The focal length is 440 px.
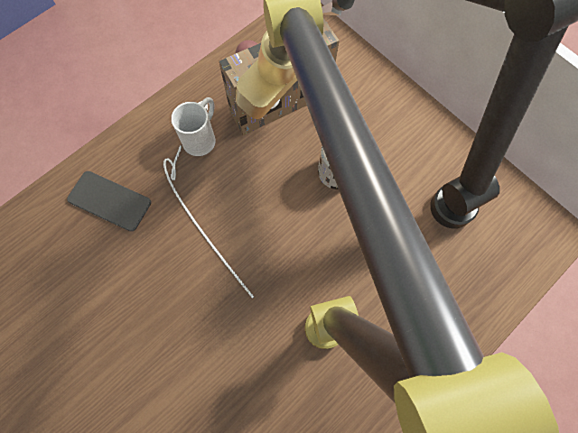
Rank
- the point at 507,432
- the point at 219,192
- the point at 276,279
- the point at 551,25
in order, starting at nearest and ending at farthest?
the point at 507,432 < the point at 551,25 < the point at 276,279 < the point at 219,192

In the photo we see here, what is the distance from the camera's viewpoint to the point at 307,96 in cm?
39.6

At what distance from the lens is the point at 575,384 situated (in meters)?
1.567

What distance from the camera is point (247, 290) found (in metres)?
0.804

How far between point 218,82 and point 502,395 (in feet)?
2.844

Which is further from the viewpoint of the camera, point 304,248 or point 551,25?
point 304,248

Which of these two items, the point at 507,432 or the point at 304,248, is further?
the point at 304,248

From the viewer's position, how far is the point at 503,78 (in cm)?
54.5

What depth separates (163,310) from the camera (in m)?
0.795

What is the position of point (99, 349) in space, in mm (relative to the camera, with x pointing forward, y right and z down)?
(773, -331, 233)

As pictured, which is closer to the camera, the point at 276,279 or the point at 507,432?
the point at 507,432

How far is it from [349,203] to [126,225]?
2.070 feet

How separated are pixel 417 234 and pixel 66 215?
76.7 cm

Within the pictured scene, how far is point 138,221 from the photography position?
33.04 inches

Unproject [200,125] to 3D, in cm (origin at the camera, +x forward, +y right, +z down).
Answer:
(90.2, -18.2, -18.5)

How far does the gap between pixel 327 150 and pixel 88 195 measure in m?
0.655

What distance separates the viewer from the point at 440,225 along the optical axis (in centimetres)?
85.0

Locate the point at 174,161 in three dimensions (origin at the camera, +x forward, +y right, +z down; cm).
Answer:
(88.3, -22.8, -11.1)

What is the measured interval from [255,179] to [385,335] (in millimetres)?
562

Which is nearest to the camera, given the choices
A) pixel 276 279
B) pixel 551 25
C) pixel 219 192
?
pixel 551 25

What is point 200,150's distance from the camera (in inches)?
34.19

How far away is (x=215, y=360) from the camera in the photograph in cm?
76.9

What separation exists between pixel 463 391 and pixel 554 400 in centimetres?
168.8
